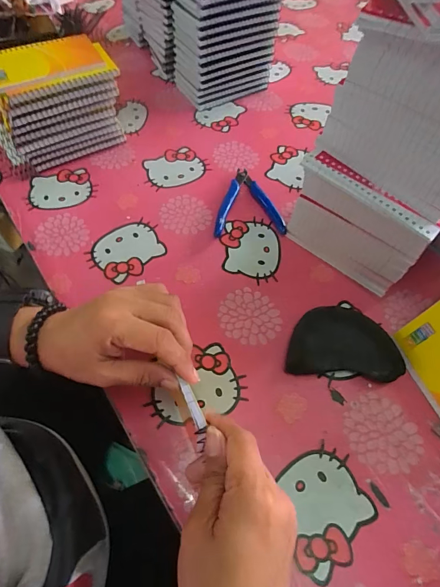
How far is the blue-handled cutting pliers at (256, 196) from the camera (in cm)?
45.1
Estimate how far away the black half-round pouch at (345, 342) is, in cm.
34.7
